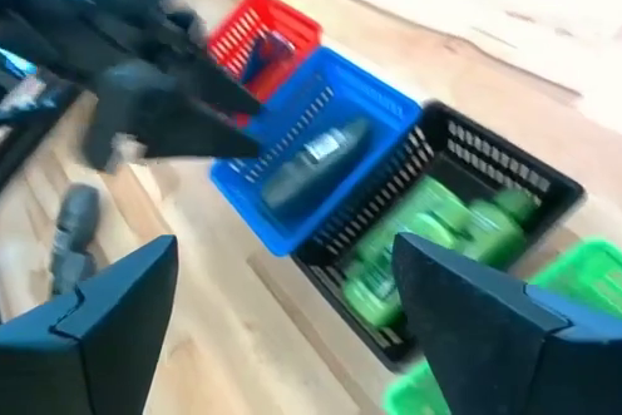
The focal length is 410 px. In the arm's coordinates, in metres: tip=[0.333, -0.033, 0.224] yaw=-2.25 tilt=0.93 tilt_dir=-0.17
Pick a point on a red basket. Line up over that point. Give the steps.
Red basket: pixel (263, 40)
Where the gripper would land: (447, 326)
Offset right in the picture: about -0.124 m
Offset up in the picture: about 0.291 m
Picture right, in the arm's axes = (cos(yaw), sin(yaw)) = (cos(-2.25), sin(-2.25)) = (-0.628, -0.778)
Picture up, in the arm's axes = (-sin(yaw), cos(yaw)) = (0.778, -0.628)
Move = offset right * picture right + offset up * picture up = -0.124 * (-0.628, -0.778) + 0.291 * (0.778, -0.628) = (0.304, -0.086) m
New position = tip + move = (0.333, -0.033) + (0.304, -0.086) = (0.637, -0.119) m
Distance to move = sqrt(0.304^2 + (-0.086)^2) = 0.316 m
Lined up to begin with (within 0.02 m)? 0.316 >= 0.02, so no
